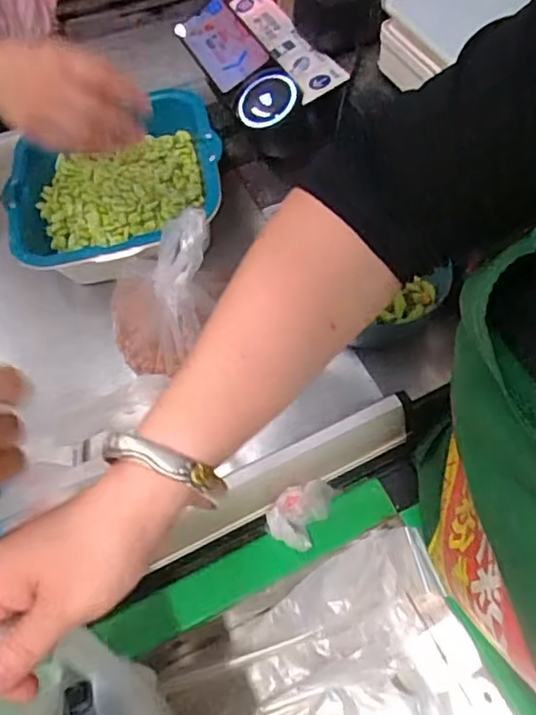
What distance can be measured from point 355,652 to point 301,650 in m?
0.054

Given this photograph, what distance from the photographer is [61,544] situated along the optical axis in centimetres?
28.7

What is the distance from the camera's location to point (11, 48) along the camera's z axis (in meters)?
0.444

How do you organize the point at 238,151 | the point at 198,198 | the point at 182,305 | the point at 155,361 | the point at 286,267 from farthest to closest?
the point at 238,151, the point at 198,198, the point at 155,361, the point at 182,305, the point at 286,267

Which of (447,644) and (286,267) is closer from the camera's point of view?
(286,267)

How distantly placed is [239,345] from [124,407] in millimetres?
183

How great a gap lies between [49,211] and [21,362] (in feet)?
0.579

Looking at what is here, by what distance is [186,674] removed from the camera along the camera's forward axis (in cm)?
59.2

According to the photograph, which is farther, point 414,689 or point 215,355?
point 414,689

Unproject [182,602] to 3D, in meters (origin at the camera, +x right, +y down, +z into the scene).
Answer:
(-0.070, 0.201, 0.522)

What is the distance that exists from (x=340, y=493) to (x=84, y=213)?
1.380 ft

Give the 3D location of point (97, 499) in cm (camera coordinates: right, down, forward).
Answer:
(-7.9, 6.6, 29.5)

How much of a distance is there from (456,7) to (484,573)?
0.553 m

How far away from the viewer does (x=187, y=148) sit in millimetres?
735

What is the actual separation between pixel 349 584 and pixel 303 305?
0.368m

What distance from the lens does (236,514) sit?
53.4cm

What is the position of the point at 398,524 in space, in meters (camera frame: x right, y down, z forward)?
(0.117, 0.148, 0.550)

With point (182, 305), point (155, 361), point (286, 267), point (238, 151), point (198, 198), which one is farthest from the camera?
point (238, 151)

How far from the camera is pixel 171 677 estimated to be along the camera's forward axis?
59.0cm

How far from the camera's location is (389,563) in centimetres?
56.1

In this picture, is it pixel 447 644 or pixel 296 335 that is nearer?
pixel 296 335

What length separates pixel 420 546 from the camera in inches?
20.80

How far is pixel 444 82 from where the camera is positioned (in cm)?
29.2
